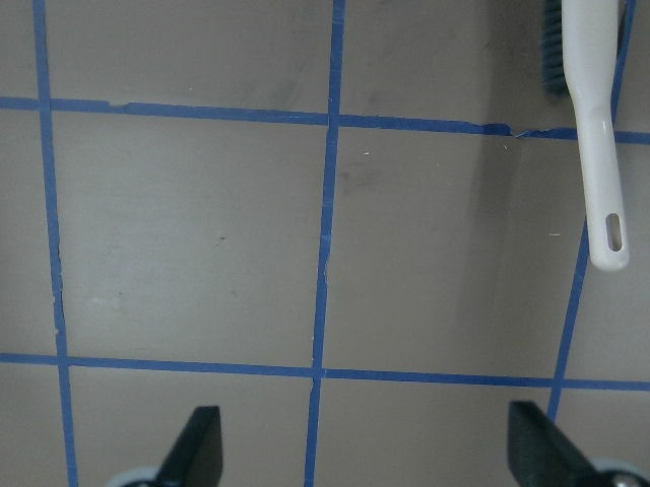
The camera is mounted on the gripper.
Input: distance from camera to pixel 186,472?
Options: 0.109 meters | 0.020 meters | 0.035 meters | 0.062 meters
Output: 0.109 meters
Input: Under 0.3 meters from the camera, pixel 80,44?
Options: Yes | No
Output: No
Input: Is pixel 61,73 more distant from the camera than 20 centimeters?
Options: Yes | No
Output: Yes
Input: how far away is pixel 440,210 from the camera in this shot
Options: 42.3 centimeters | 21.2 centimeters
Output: 42.3 centimeters
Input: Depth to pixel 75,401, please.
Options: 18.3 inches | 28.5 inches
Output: 18.3 inches
